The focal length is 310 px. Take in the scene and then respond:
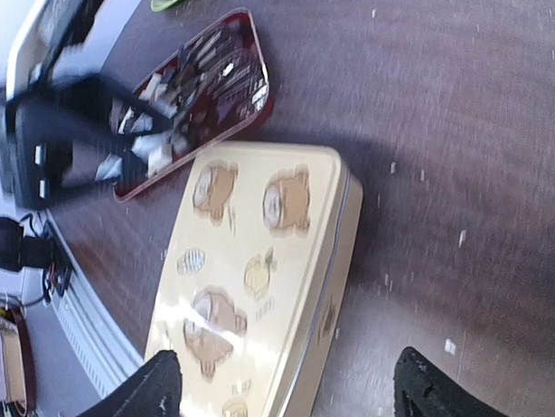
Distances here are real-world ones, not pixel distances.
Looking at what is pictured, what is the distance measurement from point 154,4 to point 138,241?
429mm

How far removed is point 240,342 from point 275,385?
32mm

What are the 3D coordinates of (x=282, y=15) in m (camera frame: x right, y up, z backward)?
(0.005, 0.208, -0.287)

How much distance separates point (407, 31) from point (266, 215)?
7.54 inches

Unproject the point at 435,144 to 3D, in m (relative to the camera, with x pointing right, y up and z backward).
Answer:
(0.106, 0.043, -0.186)

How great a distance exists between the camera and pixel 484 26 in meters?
0.174

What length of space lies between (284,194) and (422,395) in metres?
0.130

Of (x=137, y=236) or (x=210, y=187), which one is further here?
(x=137, y=236)

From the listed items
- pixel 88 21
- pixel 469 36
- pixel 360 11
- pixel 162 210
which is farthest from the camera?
pixel 162 210

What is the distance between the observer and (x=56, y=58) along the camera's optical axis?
0.463 ft

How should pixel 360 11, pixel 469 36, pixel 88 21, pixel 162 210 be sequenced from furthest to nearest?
pixel 162 210 > pixel 360 11 > pixel 469 36 > pixel 88 21

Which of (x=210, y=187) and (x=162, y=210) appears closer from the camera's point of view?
(x=210, y=187)

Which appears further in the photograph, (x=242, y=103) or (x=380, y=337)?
(x=242, y=103)

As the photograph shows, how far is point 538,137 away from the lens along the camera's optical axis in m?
0.146

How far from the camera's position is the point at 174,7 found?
1.416 feet

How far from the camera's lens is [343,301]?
0.652ft

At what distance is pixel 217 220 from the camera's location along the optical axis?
7.84 inches

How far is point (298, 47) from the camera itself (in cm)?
26.5

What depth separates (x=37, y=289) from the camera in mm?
518

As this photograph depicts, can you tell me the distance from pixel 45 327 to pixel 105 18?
68.0cm

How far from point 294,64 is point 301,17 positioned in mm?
64

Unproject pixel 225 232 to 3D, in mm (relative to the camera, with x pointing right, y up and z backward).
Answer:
(-33, -15, -193)

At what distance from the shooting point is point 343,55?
237mm
